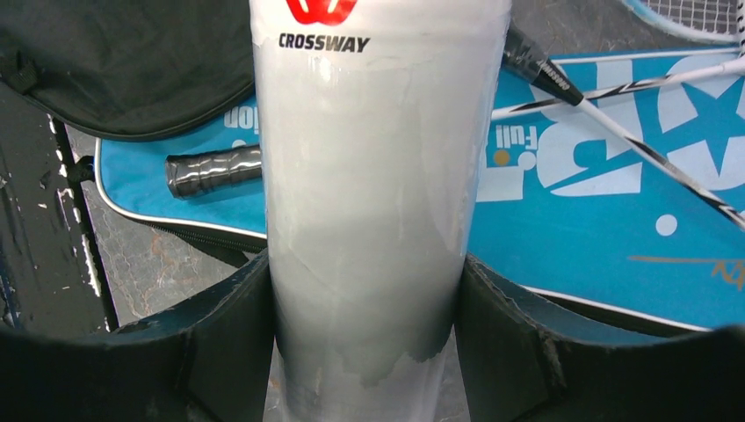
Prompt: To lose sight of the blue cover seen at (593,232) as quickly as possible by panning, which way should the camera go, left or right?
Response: left

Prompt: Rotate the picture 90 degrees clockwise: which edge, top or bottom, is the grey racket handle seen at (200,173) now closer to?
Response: top

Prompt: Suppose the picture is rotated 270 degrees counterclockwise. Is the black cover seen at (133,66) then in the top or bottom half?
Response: top

